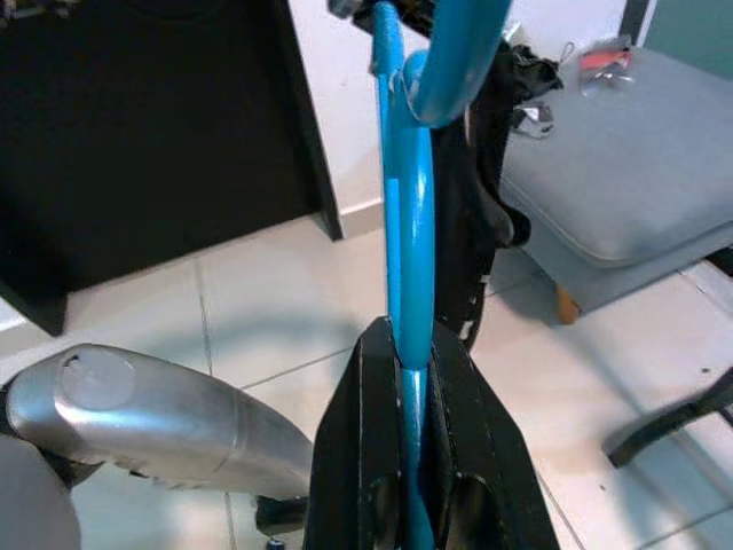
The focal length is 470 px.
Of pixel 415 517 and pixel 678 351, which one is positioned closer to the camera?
pixel 415 517

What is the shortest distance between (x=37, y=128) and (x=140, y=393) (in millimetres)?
841

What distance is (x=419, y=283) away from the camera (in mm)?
81

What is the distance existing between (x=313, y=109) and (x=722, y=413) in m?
0.947

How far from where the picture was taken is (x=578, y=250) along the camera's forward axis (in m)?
0.805

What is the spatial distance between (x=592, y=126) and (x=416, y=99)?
959 millimetres

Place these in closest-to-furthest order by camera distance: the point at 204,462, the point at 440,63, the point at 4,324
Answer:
the point at 440,63 < the point at 204,462 < the point at 4,324

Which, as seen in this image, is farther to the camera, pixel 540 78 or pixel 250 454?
pixel 540 78

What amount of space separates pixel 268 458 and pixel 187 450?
0.088 meters

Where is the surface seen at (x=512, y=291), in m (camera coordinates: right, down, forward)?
(0.346, 0.058, 1.075)

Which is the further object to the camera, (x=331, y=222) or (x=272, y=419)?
(x=331, y=222)

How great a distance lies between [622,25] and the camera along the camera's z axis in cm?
113.4

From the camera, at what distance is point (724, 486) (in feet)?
2.458

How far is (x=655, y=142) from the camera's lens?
84.1cm

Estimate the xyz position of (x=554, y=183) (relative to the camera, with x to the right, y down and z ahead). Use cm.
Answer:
(34.3, -15.0, 82.6)

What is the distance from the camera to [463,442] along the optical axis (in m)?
0.069

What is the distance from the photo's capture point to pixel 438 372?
8.1 centimetres

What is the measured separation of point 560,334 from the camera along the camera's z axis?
980 millimetres

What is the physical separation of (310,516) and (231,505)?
925mm

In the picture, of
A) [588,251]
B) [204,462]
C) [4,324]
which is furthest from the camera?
[4,324]

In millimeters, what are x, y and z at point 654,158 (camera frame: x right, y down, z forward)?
(520, -194, 817)

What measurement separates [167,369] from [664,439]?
85.2 centimetres

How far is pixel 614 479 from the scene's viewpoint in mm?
779
